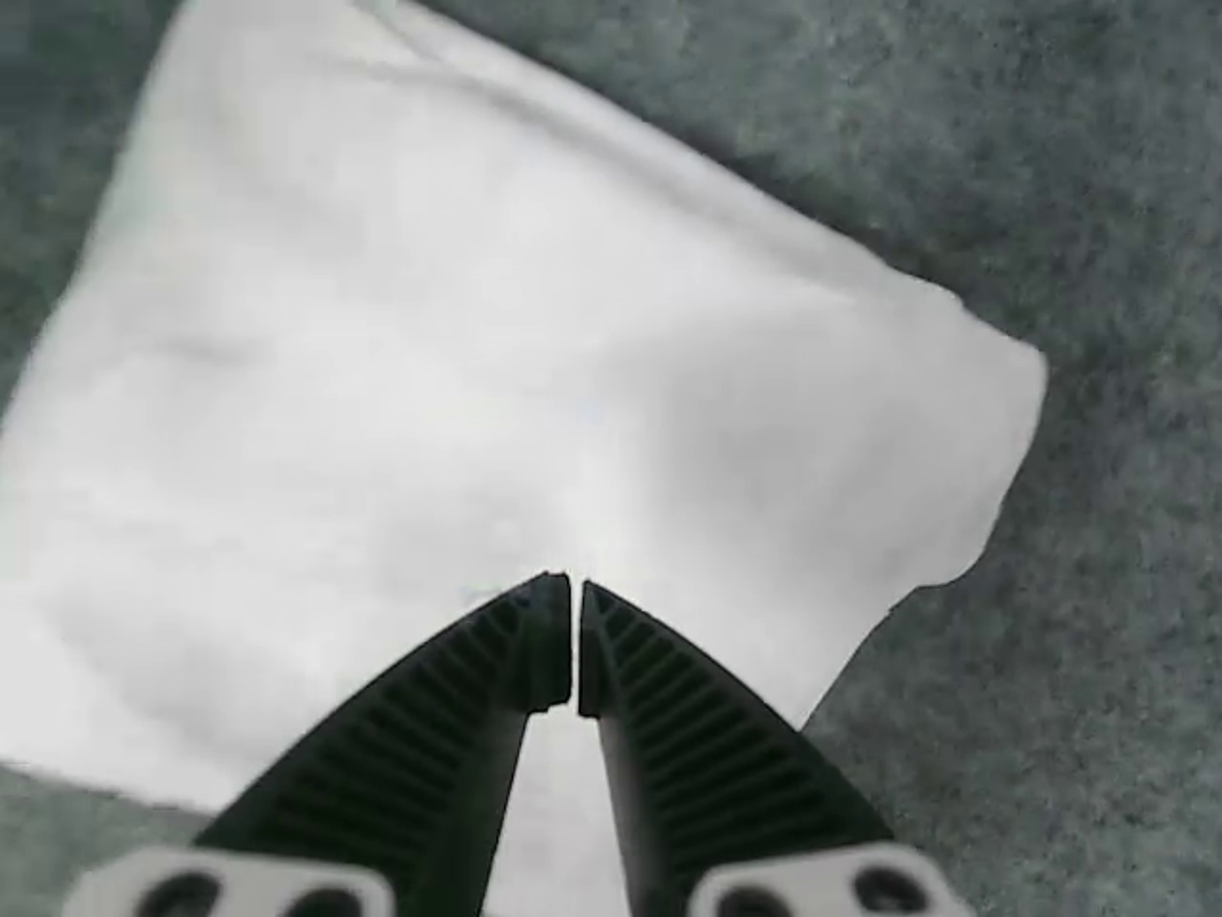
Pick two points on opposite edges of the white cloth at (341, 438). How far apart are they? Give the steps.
Physical span ≈ 18.2 cm
Edges: (54, 316), (850, 654)
Apparent span = sqrt((850 - 54)^2 + (654 - 316)^2) = 865 px
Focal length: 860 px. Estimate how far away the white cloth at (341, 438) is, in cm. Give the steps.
Depth = focal length * physical span / apparent span = 860 * 18.2 / 865 = 18.1 cm
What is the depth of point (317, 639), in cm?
17.4
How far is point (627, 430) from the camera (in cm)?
18.4
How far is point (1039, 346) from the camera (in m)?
0.193
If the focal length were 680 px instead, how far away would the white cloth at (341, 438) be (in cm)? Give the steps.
Depth = focal length * physical span / apparent span = 680 * 18.2 / 865 = 14.3 cm
